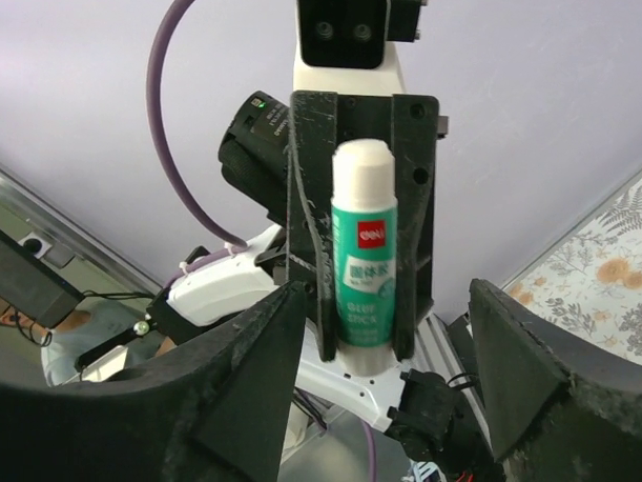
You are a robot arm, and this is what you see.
The glue stick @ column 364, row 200 is located thirty-six millimetres from the end effector's fingertips.
